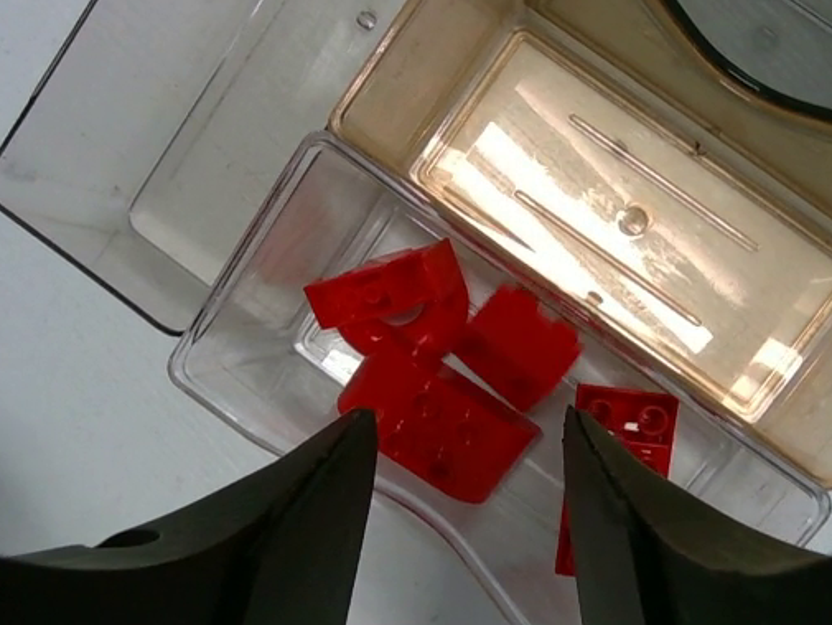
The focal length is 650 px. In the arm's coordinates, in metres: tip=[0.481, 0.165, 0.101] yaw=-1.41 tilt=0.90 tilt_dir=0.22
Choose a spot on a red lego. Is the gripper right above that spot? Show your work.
Red lego: pixel (519, 350)
Where the gripper would land: (489, 406)
Gap right in the picture ~ 0.010 m
Gap up in the picture ~ 0.018 m
Picture right, in the arm's axes = (cos(yaw), sin(yaw)) = (cos(-1.41), sin(-1.41)) = (0.160, -0.987)
Picture up, in the arm's axes = (-sin(yaw), cos(yaw)) = (0.987, 0.160)
Move = gap right * picture right + gap up * picture up = 0.010 * (0.160, -0.987) + 0.018 * (0.987, 0.160) = (0.019, -0.007) m
New position = tip + move = (0.481, 0.165) + (0.019, -0.007) = (0.500, 0.158) m
Length of the move = sqrt(0.019**2 + (-0.007)**2) = 0.02025 m
Lined up (within 0.02 m)? 0.02025 >= 0.02, so no
